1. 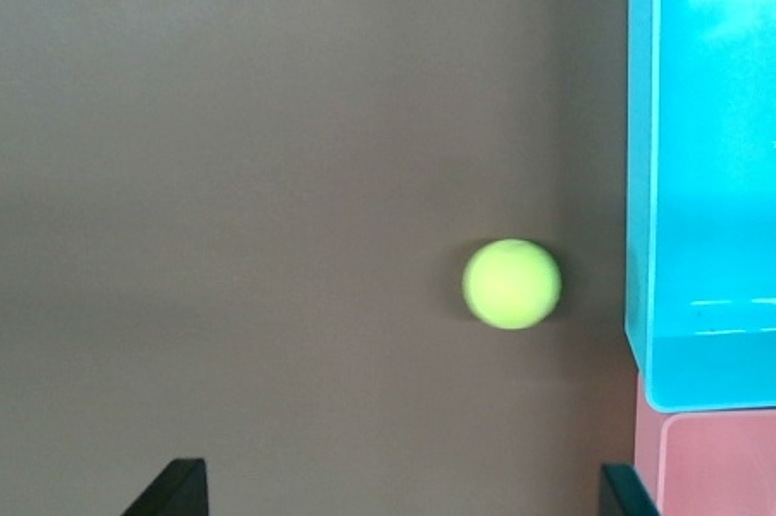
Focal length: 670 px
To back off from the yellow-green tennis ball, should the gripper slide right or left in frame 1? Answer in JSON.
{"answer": "left"}
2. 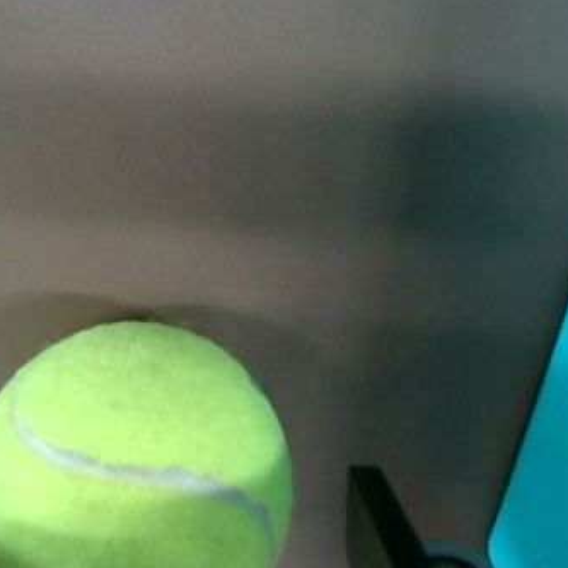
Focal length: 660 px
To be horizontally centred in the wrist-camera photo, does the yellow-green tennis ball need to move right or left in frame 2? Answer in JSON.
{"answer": "right"}
